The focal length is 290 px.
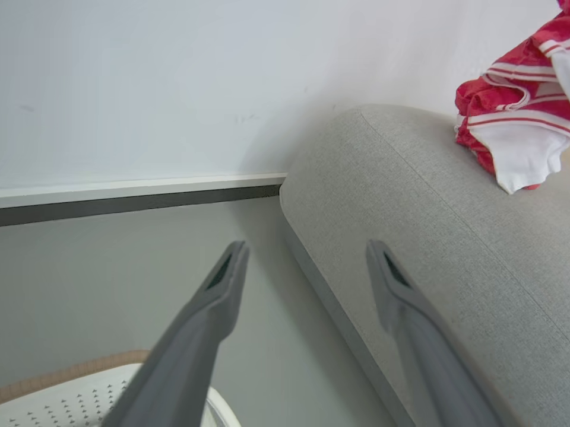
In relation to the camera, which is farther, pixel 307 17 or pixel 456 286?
pixel 307 17

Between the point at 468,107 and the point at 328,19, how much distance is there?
0.252m

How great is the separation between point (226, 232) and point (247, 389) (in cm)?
30.1

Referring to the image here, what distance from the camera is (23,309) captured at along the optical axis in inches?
14.92

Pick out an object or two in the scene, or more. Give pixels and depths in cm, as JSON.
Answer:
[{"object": "clothing", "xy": [519, 112], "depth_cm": 35.6}, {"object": "white wall", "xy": [98, 88], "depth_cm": 37.7}]

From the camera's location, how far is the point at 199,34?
386 millimetres

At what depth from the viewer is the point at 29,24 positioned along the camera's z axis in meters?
0.298

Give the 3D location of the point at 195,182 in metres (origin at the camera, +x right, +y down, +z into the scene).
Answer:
(-0.172, -0.058, 0.570)

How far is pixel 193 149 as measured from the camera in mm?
524

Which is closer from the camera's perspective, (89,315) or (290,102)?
(89,315)

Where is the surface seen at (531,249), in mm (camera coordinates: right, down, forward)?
(288, 42, 315)

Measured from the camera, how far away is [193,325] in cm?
7.0

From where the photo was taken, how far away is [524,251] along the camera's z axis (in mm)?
312

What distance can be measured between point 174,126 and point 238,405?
42.9 cm

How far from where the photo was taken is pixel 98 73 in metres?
0.363

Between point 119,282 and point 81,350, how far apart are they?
0.108 meters

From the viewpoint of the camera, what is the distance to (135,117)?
0.428 meters

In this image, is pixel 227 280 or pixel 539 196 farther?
pixel 539 196
